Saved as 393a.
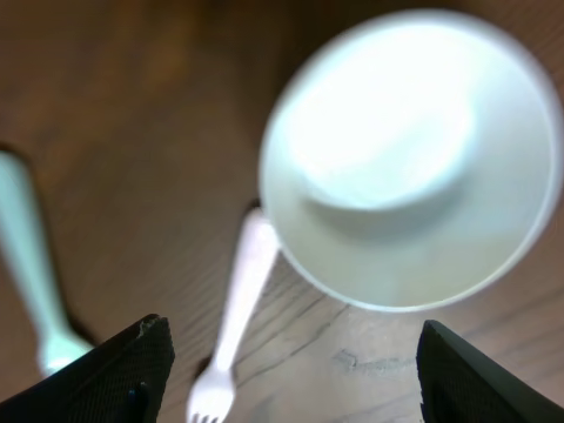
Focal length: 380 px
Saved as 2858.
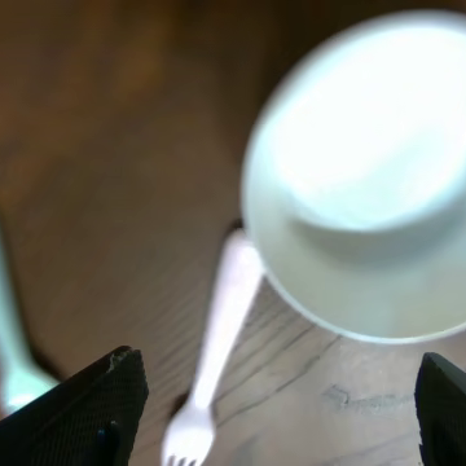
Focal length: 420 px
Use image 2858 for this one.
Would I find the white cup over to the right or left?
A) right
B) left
A) right
